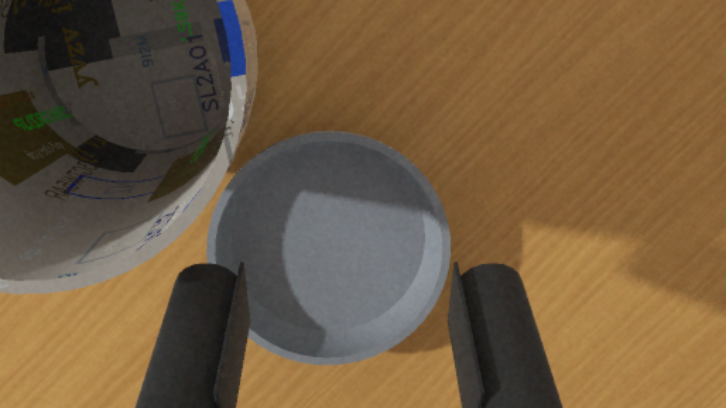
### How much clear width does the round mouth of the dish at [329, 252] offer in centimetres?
~6.8 cm

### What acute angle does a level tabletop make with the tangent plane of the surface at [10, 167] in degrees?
~86°

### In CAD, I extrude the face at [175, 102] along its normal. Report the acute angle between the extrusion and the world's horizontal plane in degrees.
~90°

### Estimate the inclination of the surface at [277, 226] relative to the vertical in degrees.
~90°

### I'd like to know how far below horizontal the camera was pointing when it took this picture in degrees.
~74°

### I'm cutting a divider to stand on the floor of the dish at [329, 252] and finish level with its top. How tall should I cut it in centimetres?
~1.1 cm

